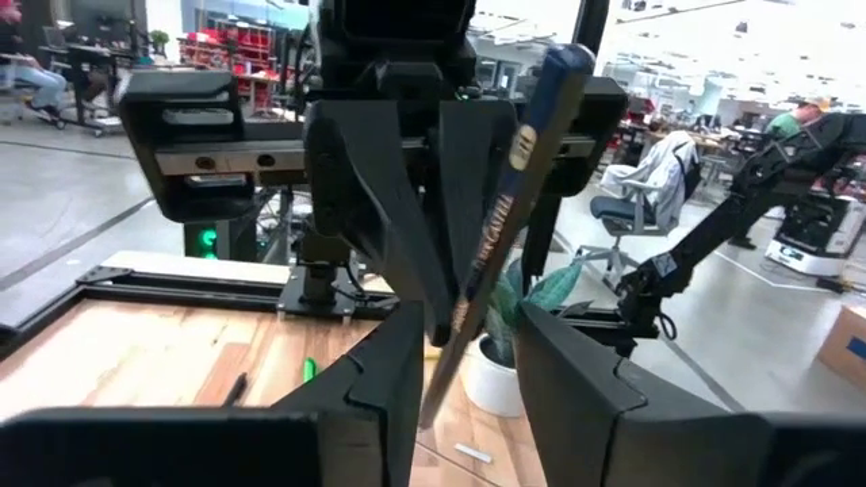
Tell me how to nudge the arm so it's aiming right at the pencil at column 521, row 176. Right 0.4 cm and up 4.1 cm
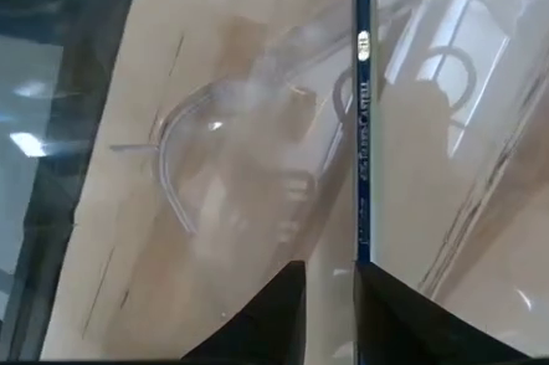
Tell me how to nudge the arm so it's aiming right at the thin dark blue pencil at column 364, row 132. Right 1.2 cm and up 3.2 cm
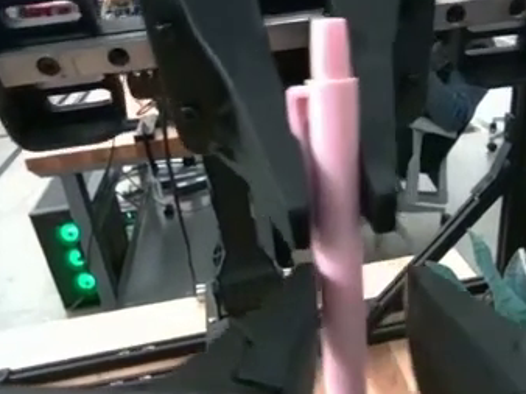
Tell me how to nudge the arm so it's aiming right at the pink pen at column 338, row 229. Left 0.7 cm and up 1.6 cm
